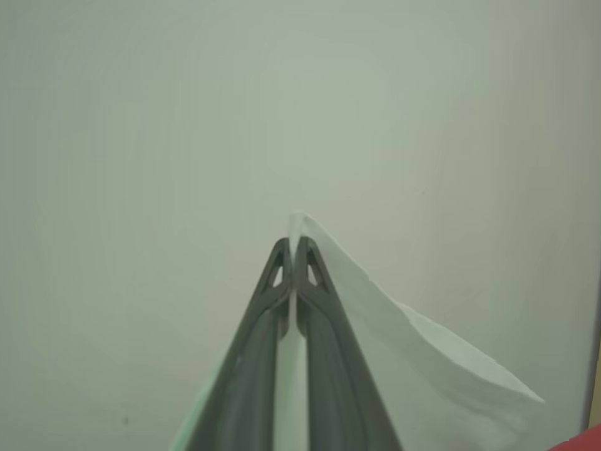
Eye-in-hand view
Pixel (x=15, y=53) is at a depth of 30.6 centimetres.
The distance between the lens and pixel (x=57, y=83) is 32.0 centimetres.
The camera sees pixel (x=194, y=225) at a depth of 39.1 centimetres.
The z-distance from the camera to pixel (x=51, y=37) is 31.7 centimetres.
The actual distance between pixel (x=179, y=28) and pixel (x=57, y=83) is close to 15.3 centimetres.
The direct distance between pixel (x=194, y=225) and pixel (x=208, y=155) works out to 9.2 centimetres.
The estimated distance from pixel (x=51, y=37) to pixel (x=142, y=62) is 9.6 centimetres.
Measured from the camera, pixel (x=208, y=155) is 38.5 centimetres away.
